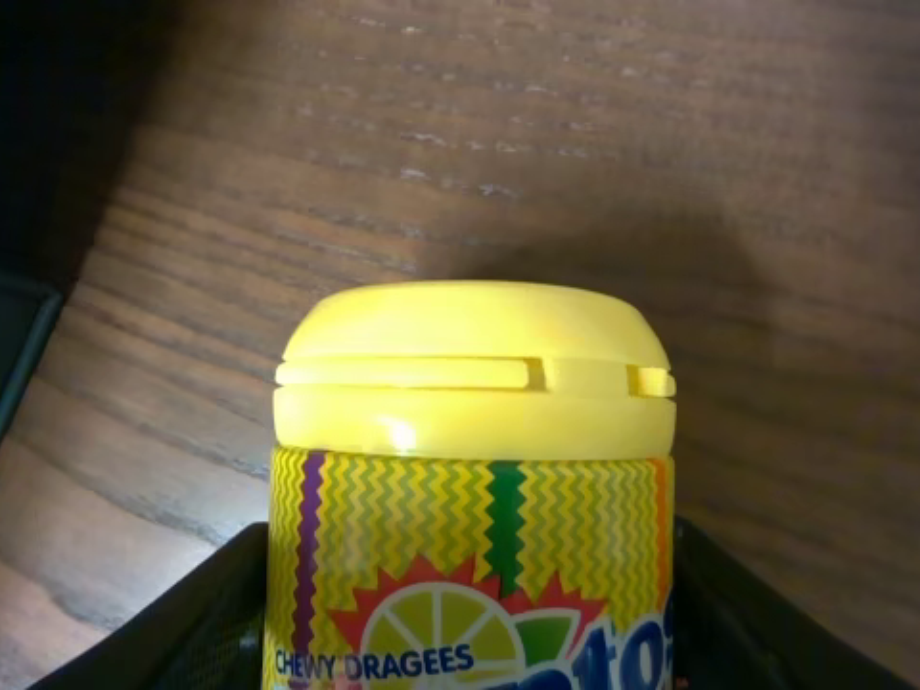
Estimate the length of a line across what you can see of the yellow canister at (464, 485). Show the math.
Real size: about 4.8 cm
Opposite edges: (273, 485), (673, 485)
Size in the image = 673 - 273 = 400 px
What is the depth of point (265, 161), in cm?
13.6
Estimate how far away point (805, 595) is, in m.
0.108
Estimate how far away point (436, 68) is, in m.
0.131
